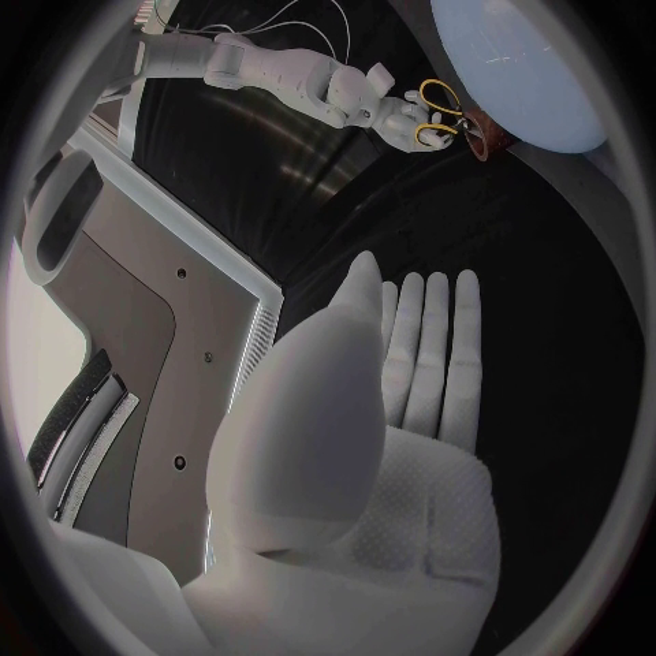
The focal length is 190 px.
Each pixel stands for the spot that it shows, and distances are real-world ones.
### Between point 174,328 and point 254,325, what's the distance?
Roughly 26.3 inches.

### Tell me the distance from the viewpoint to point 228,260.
Roughly 57.4 inches.

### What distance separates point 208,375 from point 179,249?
That's roughly 35.2 inches.

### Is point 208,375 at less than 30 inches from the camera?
no

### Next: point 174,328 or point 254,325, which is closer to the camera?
Point 174,328 is closer to the camera.

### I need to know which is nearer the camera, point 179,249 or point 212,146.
Going with point 212,146.

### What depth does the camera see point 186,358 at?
Roughly 43.2 inches.

